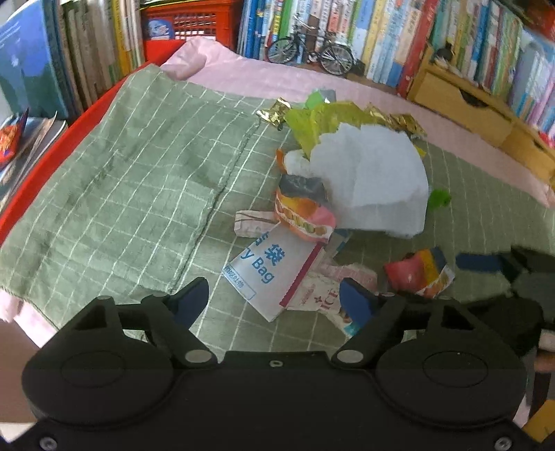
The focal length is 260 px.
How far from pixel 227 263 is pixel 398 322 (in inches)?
6.77

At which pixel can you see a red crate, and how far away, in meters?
(190,20), 0.388 meters

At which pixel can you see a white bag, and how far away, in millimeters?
(375, 180), 190 millimeters

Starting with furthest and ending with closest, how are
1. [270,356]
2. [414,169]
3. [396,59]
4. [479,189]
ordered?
[396,59], [479,189], [414,169], [270,356]

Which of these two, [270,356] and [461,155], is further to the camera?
[461,155]

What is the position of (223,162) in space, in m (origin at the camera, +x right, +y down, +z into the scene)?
(-0.059, -0.064, 0.286)

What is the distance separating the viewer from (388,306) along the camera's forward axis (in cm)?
8.7

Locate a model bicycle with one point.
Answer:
(308, 52)

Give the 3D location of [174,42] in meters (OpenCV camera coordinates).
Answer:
(-0.207, -0.361, 0.410)

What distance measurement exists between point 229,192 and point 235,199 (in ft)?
0.037

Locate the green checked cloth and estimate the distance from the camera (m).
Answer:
(131, 180), 0.261 m

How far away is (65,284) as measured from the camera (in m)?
0.193

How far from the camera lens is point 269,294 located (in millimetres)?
214

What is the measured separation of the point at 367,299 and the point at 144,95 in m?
0.362

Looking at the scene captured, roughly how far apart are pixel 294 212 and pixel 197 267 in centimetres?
9.9

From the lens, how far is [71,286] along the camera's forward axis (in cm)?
19.4

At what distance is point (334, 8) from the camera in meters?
0.359

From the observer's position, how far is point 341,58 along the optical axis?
42.5cm

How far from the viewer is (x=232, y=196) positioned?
0.264 metres

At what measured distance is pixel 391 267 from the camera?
0.218m

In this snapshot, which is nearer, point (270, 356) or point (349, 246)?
point (270, 356)
